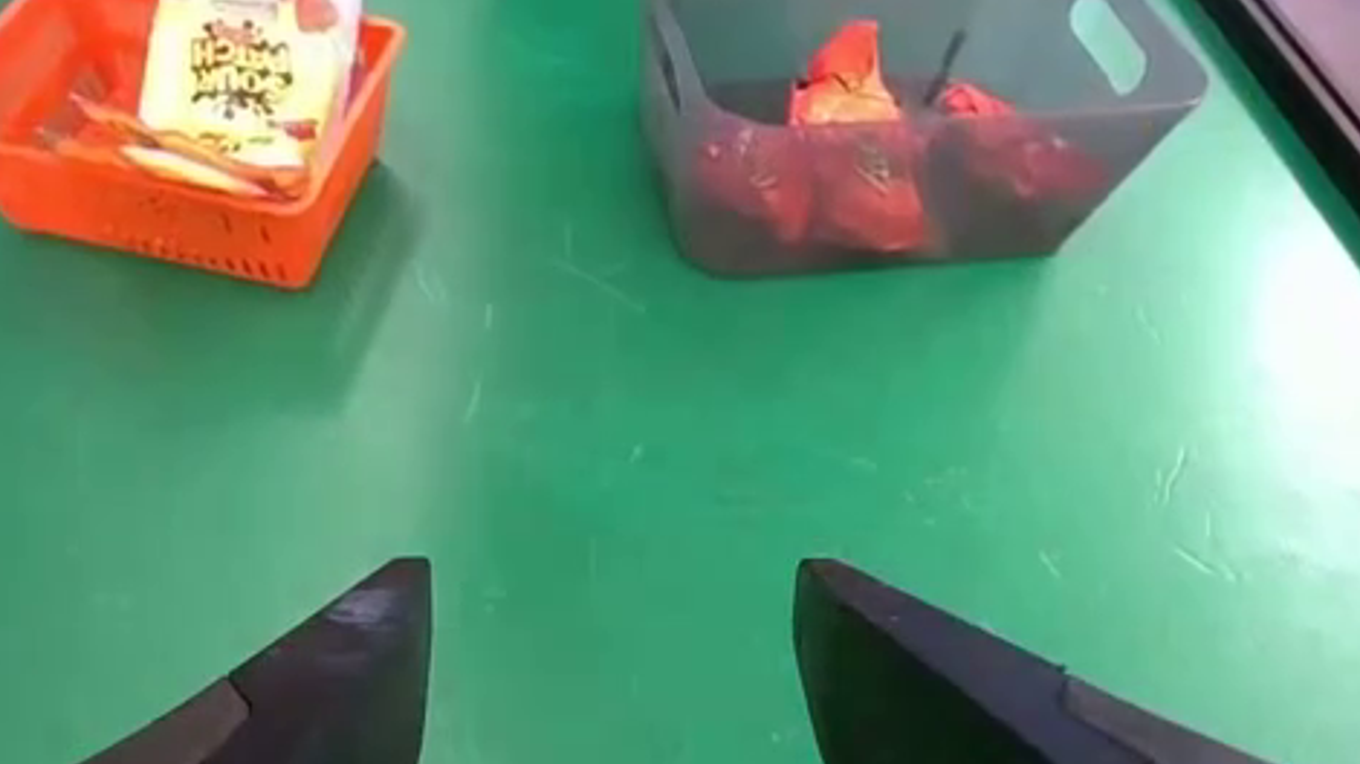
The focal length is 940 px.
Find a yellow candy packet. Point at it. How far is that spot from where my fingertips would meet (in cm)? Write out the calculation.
Where the fingertips would meet: pixel (640, 616), depth ≈ 10.9 cm
Yellow candy packet: pixel (253, 39), depth ≈ 34.3 cm
Ahead = object depth − fingertip depth = 34.3 − 10.9 = 23.4 cm
Right of the fingertips ≈ -11.9 cm
Down from the fingertips ≈ -17.2 cm
Total distance = √(ahead² + right² + down²) = √(23.4² + (-11.9)² + (-17.2)²) = 31.4 cm
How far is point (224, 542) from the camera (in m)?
0.310
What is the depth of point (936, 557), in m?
0.322
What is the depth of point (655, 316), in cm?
37.3
